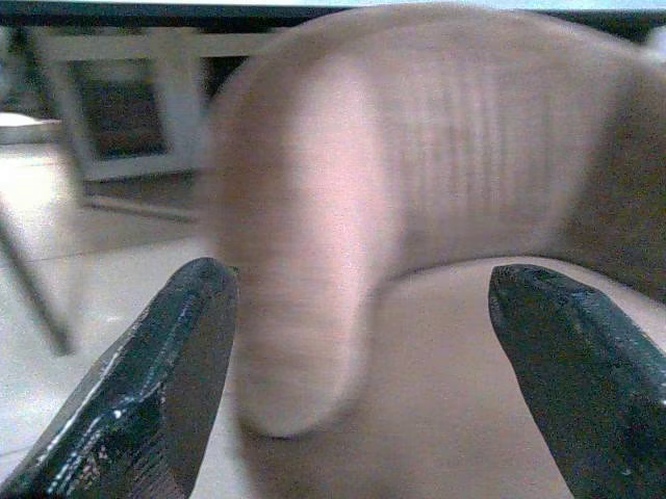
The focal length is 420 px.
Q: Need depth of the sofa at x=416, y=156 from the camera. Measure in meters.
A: Around 0.555 m
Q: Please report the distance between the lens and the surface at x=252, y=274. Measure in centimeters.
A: Around 34.8 cm
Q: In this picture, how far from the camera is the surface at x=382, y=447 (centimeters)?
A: Around 43.5 cm
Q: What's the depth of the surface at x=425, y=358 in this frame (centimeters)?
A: Around 52.2 cm
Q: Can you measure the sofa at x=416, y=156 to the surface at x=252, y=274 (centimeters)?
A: Around 30.6 cm
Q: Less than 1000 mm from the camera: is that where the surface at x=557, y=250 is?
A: Yes
